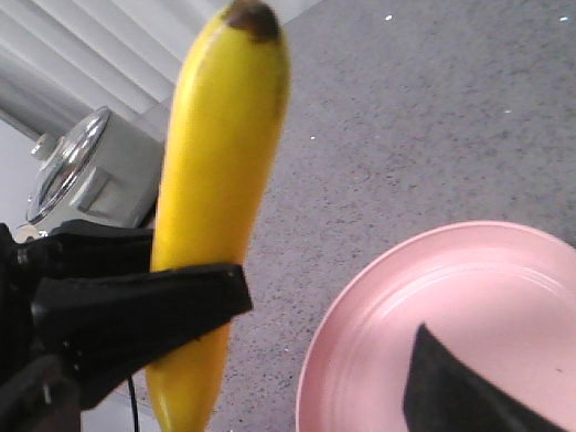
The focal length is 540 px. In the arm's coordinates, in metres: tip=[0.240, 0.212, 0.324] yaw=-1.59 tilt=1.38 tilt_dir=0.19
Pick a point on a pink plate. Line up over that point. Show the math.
Pink plate: at (497, 287)
Where the gripper would land: below the image
Error right in the image ≈ 0.016 m
Error up in the image ≈ 0.169 m
Image right, in the arm's axes = (cos(yaw), sin(yaw)) = (cos(-1.59), sin(-1.59)) = (-0.019, -1.000)
Image up, in the arm's axes = (-sin(yaw), cos(yaw)) = (1.000, -0.019)
Move = error right * image right + error up * image up = 0.016 * (-0.019, -1.000) + 0.169 * (1.000, -0.019) = (0.169, -0.019) m
New position = tip + move = (0.240, 0.212) + (0.169, -0.019) = (0.409, 0.193) m
Length of the move = sqrt(0.169^2 + (-0.019)^2) = 0.170 m
Lined up before moving (within 0.02 m)? 0.170 >= 0.02, so no
